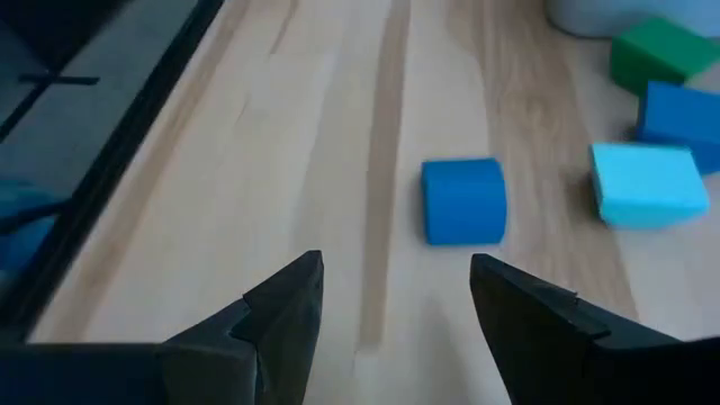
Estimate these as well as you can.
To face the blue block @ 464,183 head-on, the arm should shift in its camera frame up.
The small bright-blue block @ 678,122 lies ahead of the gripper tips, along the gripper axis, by six centimetres.
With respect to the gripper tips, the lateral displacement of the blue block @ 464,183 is three centimetres right.
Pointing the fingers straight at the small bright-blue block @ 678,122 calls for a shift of twelve centimetres right and four centimetres up.
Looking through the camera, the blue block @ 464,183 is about fourteen centimetres away.
